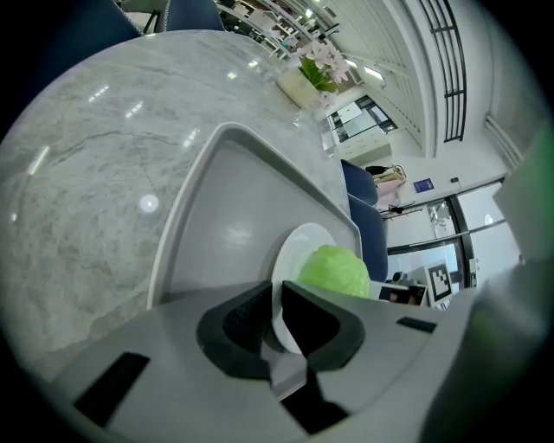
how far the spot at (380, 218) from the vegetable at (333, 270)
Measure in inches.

about 17.7 inches

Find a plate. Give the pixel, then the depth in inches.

(294, 256), 5.0 inches

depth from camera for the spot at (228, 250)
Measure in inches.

about 3.9 inches

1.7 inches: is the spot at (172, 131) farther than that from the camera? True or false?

true

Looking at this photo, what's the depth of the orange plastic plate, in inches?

not visible

